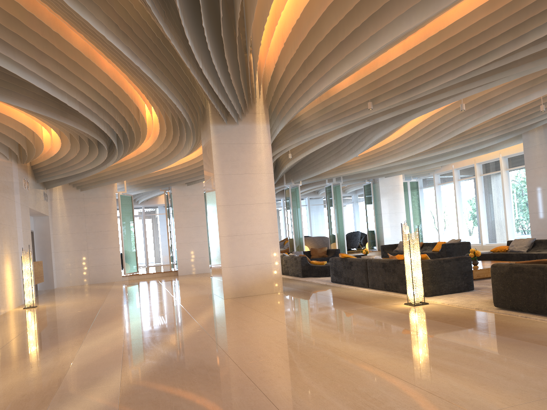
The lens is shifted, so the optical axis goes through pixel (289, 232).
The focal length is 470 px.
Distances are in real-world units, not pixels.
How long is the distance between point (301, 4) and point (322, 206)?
23.1 metres

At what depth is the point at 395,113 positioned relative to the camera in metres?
9.98

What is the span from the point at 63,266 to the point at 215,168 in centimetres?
1085

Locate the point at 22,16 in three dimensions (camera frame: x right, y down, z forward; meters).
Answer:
(-3.07, -2.49, 5.45)

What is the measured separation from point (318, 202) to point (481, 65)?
21.7 metres

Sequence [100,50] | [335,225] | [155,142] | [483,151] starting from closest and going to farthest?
1. [100,50]
2. [155,142]
3. [483,151]
4. [335,225]

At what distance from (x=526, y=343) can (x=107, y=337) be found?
497 cm

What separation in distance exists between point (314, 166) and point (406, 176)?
657 centimetres

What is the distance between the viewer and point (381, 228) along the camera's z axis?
71.1 ft

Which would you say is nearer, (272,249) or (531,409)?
(531,409)

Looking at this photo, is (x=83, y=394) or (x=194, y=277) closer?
(x=83, y=394)

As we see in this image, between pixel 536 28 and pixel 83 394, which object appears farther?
pixel 536 28

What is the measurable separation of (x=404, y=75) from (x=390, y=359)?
585cm

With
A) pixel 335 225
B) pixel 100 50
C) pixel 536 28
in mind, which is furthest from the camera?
pixel 335 225

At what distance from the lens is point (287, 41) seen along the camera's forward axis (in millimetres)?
7325

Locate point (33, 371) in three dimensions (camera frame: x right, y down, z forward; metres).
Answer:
(-2.55, 1.38, 4.71)

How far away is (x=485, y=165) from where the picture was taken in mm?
18834

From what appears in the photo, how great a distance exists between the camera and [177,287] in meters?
13.2

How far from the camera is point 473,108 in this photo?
11073mm

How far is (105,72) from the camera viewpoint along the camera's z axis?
7384 millimetres

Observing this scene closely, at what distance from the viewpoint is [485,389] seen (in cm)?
314

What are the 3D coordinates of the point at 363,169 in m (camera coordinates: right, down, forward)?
(2.83, -2.42, 18.23)

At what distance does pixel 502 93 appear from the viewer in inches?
395
